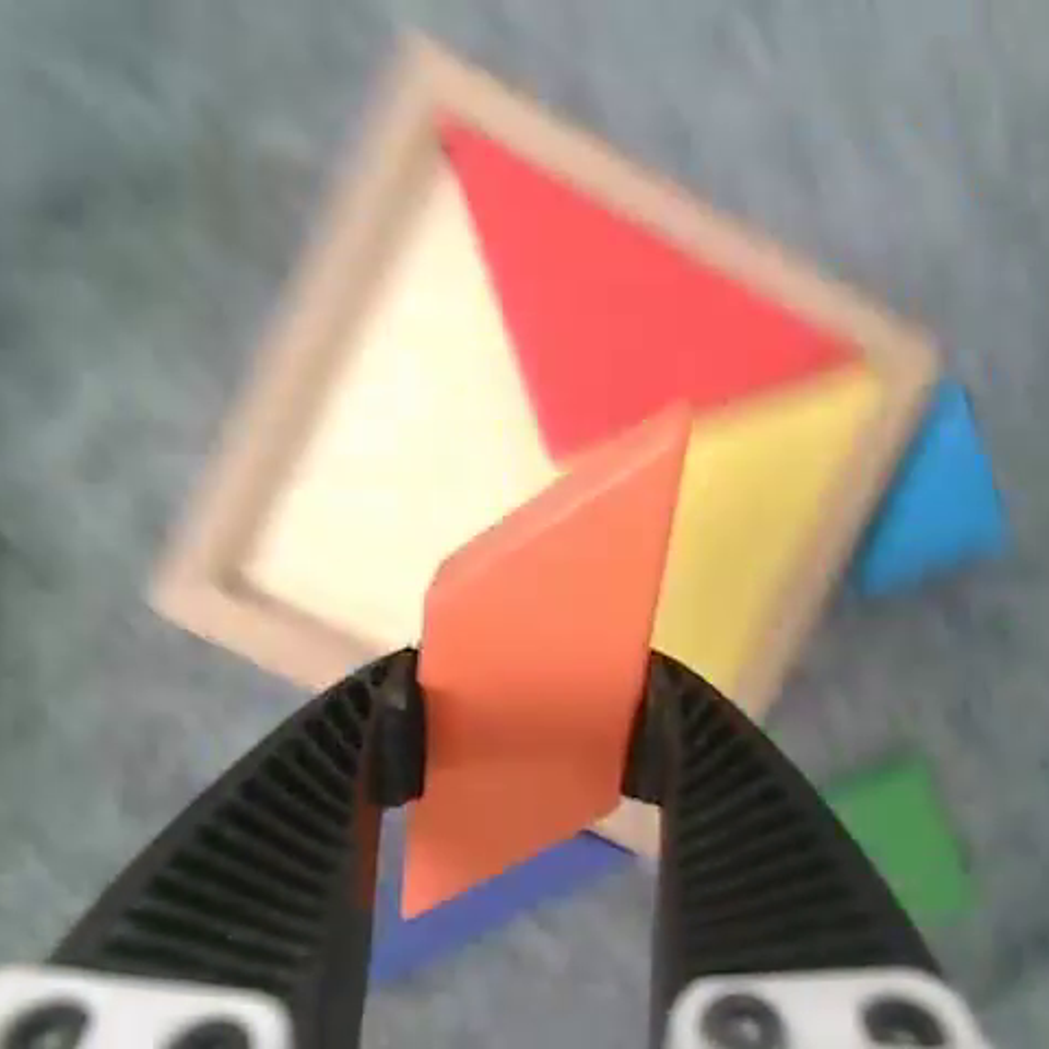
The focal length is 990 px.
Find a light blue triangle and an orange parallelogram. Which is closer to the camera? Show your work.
Light blue triangle: at (932, 514), depth: about 20.6 cm
Orange parallelogram: at (538, 623), depth: about 11.9 cm
Compare the depths: 11.9 < 20.6
Closer: orange parallelogram
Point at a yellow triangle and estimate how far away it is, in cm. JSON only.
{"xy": [768, 503], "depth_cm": 20.3}
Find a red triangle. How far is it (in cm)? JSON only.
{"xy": [604, 307], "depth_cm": 19.8}
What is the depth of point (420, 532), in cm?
20.6
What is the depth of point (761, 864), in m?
0.09
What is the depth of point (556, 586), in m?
0.12
